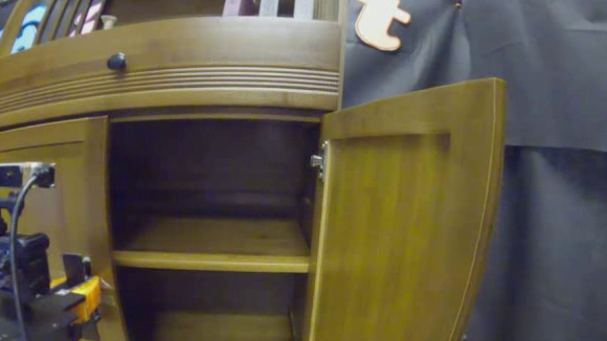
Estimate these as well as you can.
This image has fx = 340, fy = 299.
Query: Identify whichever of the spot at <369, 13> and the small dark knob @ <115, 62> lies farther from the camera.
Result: The spot at <369, 13>.
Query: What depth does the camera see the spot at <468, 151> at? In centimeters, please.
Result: 16.9 cm.
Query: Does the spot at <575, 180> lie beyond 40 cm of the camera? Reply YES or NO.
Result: YES.
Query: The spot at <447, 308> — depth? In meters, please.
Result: 0.161 m.
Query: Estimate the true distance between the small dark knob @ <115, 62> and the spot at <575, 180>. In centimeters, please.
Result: 92.4 cm.
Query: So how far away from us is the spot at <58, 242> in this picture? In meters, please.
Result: 0.374 m.
